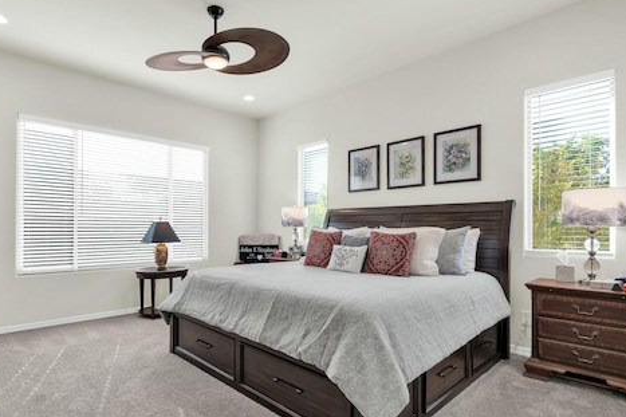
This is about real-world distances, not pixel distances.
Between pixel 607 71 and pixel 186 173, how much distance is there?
471cm

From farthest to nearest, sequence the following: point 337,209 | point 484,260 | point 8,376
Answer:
1. point 337,209
2. point 484,260
3. point 8,376

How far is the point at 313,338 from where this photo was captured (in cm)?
202

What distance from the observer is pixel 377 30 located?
12.1 feet

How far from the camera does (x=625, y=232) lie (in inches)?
121

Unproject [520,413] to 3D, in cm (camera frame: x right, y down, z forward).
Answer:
(125, 125, 234)

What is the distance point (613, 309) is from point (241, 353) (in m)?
2.50

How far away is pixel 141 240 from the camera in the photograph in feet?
15.5

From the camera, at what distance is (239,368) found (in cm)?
248

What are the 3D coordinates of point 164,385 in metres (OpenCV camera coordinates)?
(-1.06, 1.26, 2.52)

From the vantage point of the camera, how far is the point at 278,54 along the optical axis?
290 cm

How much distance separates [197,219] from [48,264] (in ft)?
6.68

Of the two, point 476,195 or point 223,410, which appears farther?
point 476,195

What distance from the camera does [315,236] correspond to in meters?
3.95

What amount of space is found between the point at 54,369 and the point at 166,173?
301 cm

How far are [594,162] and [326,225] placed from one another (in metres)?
2.75

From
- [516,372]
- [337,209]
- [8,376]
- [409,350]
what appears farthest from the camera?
[337,209]

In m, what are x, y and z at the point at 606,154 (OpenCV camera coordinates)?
(2.31, -0.41, 3.25)

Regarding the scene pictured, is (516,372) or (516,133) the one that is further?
(516,133)

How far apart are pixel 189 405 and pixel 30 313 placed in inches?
111

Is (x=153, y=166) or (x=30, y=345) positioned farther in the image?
(x=153, y=166)

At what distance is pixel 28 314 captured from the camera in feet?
12.5

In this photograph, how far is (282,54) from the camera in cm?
290
